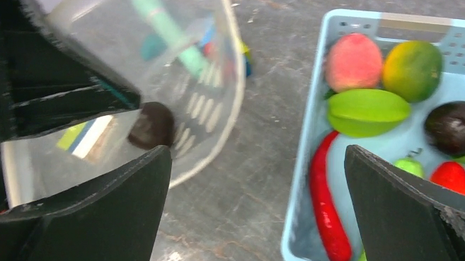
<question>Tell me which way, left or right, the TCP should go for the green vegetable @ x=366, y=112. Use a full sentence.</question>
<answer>From the hand's current position, the green vegetable @ x=366, y=112 is to the right.</answer>
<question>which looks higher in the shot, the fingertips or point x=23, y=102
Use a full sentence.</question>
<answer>Point x=23, y=102 is higher in the shot.</answer>
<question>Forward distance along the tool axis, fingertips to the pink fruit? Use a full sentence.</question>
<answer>The gripper's remaining advance to be level with the pink fruit is 19.6 cm.</answer>
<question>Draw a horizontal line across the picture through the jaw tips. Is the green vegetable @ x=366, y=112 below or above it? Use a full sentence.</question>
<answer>In the picture, the green vegetable @ x=366, y=112 is above the jaw tips.</answer>
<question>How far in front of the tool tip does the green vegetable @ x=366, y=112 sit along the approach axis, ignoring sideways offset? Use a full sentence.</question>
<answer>Only counting the approach direction, the green vegetable @ x=366, y=112 is forward of the fingertip plane by 14.0 cm.</answer>
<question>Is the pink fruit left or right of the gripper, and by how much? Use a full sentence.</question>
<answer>The side-to-side move that centers the gripper on the pink fruit is 11.2 cm right.</answer>
